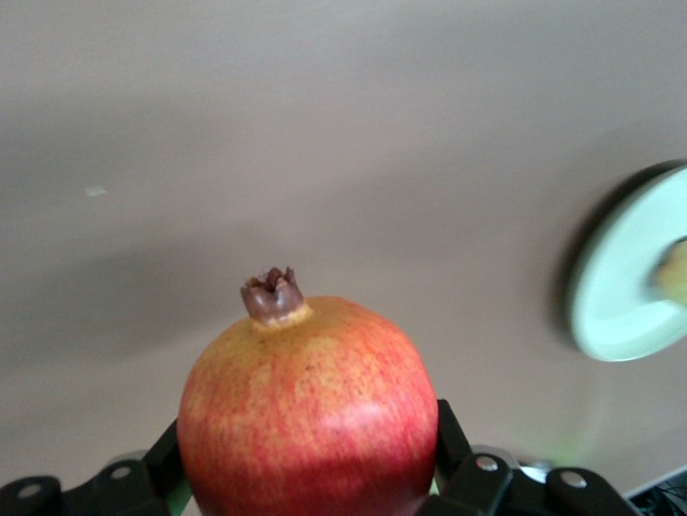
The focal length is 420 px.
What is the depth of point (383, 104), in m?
0.276
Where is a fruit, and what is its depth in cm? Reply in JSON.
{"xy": [308, 416], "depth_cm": 10.3}
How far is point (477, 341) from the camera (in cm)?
40.7
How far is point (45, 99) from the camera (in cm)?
21.7
